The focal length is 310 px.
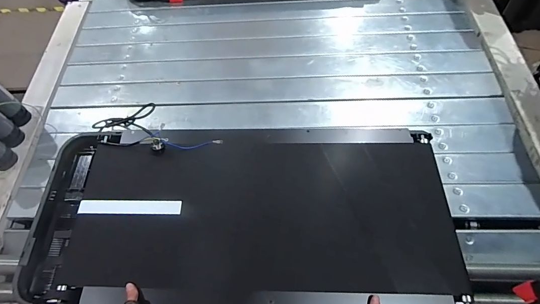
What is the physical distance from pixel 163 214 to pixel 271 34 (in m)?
0.830

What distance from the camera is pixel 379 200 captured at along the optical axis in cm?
79.3

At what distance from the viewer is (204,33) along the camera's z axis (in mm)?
1213

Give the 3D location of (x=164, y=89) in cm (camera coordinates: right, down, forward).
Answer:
(-36.1, -21.4, 103.7)

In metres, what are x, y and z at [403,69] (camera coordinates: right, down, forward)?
(0.440, -0.271, 1.061)

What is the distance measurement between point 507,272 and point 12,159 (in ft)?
4.625

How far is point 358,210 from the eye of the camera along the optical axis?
30.36 inches

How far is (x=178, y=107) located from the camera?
0.990 m

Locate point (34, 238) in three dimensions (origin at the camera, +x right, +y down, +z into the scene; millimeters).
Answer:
(-597, 219, 727)

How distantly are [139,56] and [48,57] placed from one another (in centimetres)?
34.2

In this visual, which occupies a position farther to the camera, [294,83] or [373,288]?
[294,83]

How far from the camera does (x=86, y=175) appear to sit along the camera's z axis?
2.773ft

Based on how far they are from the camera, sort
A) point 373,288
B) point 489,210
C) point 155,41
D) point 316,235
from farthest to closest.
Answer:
point 155,41
point 489,210
point 316,235
point 373,288

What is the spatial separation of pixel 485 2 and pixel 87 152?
148.6 centimetres

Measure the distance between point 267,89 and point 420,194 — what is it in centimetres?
55.4

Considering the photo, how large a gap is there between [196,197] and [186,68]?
0.510 m

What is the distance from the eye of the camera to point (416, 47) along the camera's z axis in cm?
112.3

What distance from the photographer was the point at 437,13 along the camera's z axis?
1.199 meters

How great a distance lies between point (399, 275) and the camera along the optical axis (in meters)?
0.690

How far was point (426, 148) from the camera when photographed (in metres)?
0.865

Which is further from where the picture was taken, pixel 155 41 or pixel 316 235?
pixel 155 41

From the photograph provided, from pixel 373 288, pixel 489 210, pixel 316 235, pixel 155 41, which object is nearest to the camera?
pixel 373 288
